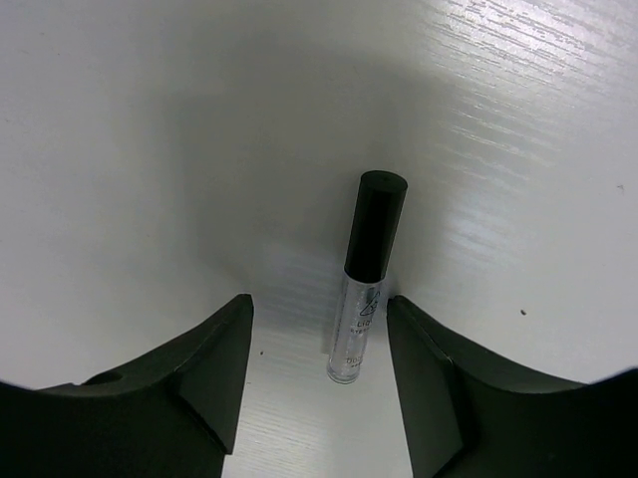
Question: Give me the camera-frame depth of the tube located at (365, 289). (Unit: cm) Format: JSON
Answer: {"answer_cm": 13.0}

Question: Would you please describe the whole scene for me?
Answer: A small black-and-clear cylinder rests on a plain, pale grey surface, with the two dark fingers of a gripper reaching in from the bottom corners. A few tiny dark specks are scattered on the surface, and there is nothing else on it.

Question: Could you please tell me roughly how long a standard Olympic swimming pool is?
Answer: 50 metres.

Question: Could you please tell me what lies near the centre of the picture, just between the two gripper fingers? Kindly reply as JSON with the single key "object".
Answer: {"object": "small cylindrical item with a black upper part and a clear lower part"}

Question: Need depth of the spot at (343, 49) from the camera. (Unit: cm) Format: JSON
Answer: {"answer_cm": 9.9}

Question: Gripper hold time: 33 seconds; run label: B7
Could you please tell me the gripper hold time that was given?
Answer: The gripper hold time is 33 seconds.

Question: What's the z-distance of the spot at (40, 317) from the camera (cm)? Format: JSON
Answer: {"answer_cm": 17.4}

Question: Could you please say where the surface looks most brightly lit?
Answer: Towards the upper right.

